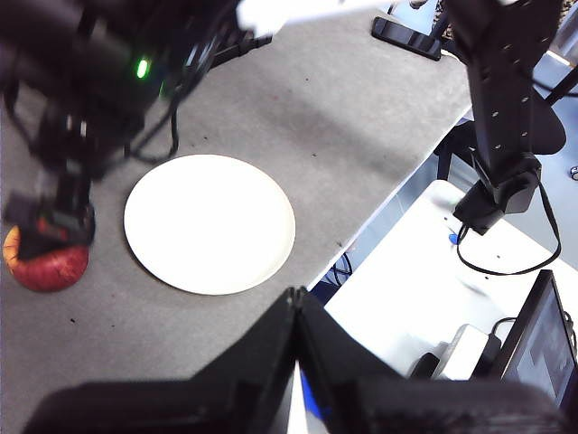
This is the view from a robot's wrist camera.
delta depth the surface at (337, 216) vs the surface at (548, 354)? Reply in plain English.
13.4 cm behind.
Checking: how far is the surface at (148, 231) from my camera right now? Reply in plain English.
It's about 47.2 cm away.
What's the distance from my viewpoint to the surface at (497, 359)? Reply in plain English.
36.8 cm or so.
